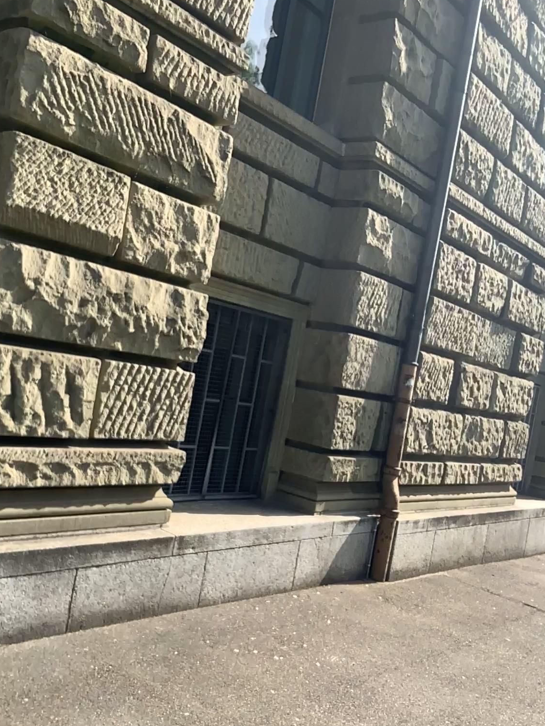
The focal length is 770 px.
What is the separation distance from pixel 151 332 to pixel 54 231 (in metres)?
0.88

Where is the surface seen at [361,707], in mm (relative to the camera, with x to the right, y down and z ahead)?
(466, 1814, 4059)

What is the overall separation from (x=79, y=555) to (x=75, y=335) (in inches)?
47.5

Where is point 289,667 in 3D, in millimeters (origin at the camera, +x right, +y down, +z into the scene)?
(92, 1719, 4342)

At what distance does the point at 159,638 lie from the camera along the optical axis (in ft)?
14.1

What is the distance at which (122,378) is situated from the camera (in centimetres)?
443

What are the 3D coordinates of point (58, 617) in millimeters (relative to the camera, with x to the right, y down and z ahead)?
(-1153, 1366, 4113)

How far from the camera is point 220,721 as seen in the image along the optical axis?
3.51 meters

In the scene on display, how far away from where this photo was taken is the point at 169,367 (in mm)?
4768

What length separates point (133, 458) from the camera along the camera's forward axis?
4576mm

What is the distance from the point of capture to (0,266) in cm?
379

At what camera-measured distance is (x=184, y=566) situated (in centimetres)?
483

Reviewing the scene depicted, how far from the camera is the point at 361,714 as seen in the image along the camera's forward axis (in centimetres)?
397

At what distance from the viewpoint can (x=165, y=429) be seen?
4.80 metres
